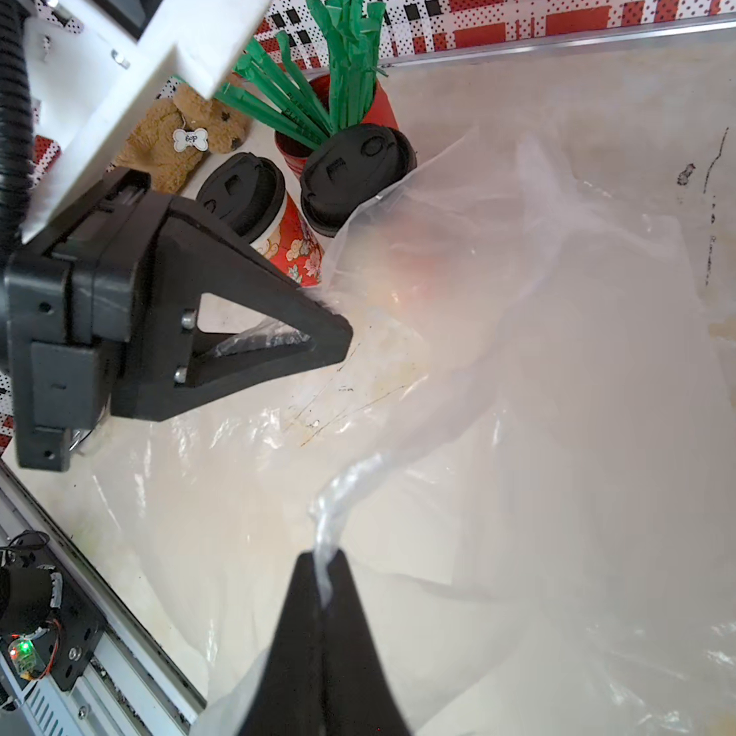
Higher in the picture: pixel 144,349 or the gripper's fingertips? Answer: Pixel 144,349 is higher in the picture.
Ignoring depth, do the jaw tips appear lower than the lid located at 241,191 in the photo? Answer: Yes.
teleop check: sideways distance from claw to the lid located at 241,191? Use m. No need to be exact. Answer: The TCP must translate sideways to align with the lid located at 241,191, by 0.06 m left.
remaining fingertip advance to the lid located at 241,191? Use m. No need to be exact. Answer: The approach-axis offset between the TCP and the lid located at 241,191 is 0.31 m.
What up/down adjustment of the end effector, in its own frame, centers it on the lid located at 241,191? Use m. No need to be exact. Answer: On the wrist cam picture, the lid located at 241,191 is away from where the fingers aim, vertically, by 0.02 m up.
